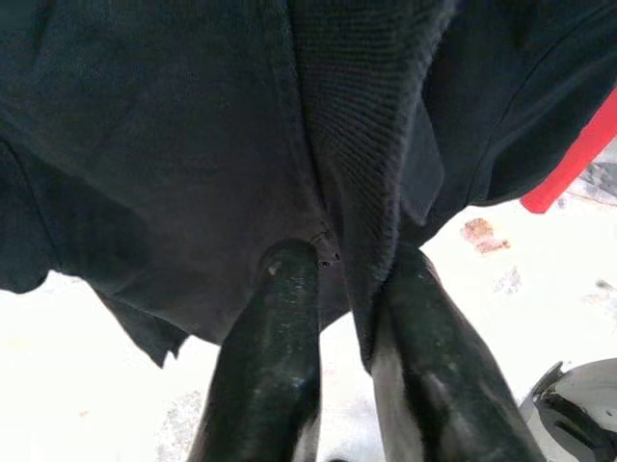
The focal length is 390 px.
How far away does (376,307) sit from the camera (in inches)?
2.84

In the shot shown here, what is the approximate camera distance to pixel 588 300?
92.1cm

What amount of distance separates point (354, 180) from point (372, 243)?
1.1cm

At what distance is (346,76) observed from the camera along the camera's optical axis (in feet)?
0.21

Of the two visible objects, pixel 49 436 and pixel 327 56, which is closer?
pixel 327 56

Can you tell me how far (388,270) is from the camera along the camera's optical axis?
0.230 feet

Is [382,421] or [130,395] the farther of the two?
[130,395]

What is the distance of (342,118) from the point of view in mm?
67

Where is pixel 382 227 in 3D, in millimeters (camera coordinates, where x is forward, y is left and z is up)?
(63, -11, 1)

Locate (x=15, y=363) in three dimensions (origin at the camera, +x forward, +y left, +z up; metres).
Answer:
(0.734, 0.567, -0.253)

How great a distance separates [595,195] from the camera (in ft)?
3.48

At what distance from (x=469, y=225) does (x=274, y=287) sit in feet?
3.25

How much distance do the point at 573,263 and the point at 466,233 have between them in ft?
0.91

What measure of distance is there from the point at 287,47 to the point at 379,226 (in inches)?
1.55

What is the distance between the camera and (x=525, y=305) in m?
0.90

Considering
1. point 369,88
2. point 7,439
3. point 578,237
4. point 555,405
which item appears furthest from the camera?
point 578,237

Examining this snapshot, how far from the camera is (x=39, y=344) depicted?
29.60 inches
